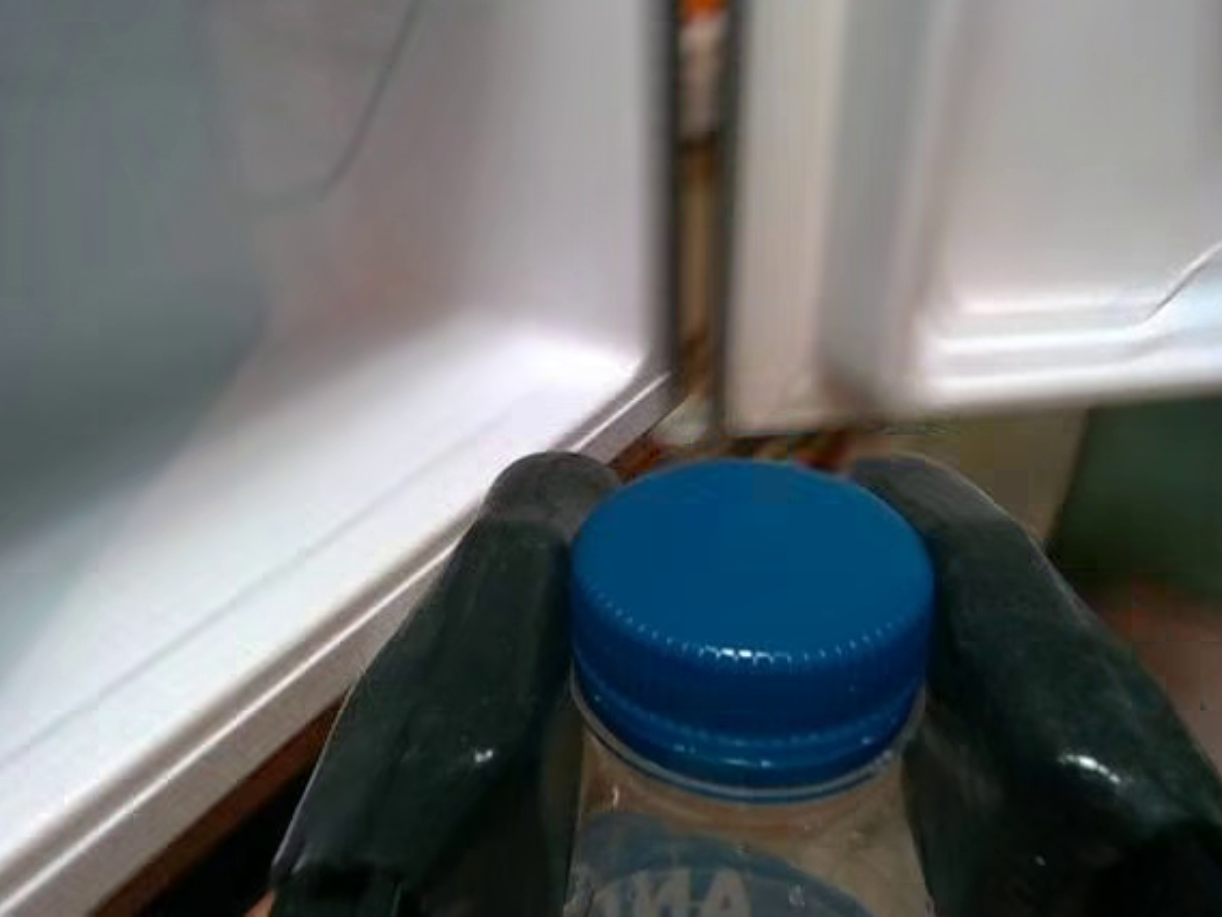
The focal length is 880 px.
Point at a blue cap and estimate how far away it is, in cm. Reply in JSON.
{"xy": [751, 595], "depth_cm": 6.6}
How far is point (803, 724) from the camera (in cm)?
6.2
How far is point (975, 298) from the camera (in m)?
0.346
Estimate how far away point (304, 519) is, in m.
0.317
